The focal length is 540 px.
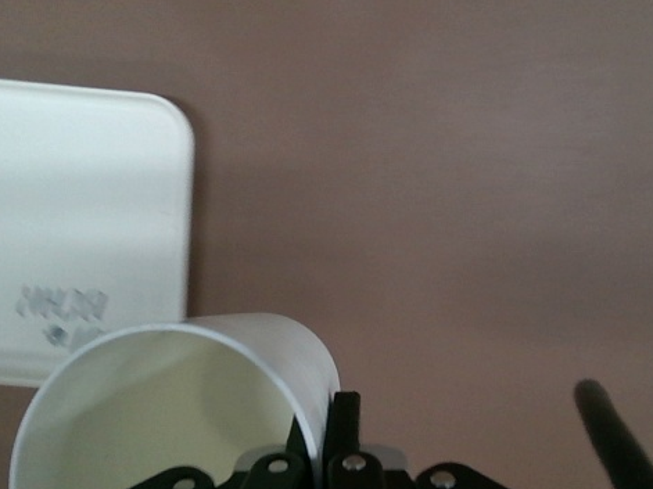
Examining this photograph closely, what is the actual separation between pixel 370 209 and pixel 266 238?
7.8 cm

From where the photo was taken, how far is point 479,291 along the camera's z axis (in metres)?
0.39

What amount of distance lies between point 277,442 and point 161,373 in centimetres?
5.3

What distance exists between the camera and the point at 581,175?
0.37 meters

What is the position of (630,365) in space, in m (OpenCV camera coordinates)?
(0.229, 0.091, 0.391)

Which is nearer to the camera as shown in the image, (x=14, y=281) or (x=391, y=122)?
(x=391, y=122)

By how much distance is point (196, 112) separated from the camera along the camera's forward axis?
1.251ft

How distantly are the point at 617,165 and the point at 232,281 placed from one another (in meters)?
0.29

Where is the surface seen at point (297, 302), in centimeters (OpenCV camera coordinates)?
(-2.1, 4.2, 39.9)

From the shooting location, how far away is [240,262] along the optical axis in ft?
1.30

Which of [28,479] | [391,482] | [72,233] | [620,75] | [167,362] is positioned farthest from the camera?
[72,233]

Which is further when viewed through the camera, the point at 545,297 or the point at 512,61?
the point at 545,297

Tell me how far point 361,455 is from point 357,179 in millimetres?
278

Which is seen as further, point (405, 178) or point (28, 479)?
point (405, 178)

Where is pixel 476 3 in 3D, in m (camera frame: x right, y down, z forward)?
(0.104, -0.167, 0.358)

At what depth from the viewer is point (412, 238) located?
0.39 m

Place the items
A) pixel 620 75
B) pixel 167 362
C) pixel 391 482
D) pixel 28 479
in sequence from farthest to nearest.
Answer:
pixel 620 75
pixel 167 362
pixel 28 479
pixel 391 482

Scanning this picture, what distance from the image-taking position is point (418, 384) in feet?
1.32

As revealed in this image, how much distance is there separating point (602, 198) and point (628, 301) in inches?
3.15

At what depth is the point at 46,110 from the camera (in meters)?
0.39

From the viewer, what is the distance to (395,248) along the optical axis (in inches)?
15.28

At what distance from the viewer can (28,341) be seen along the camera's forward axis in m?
0.41
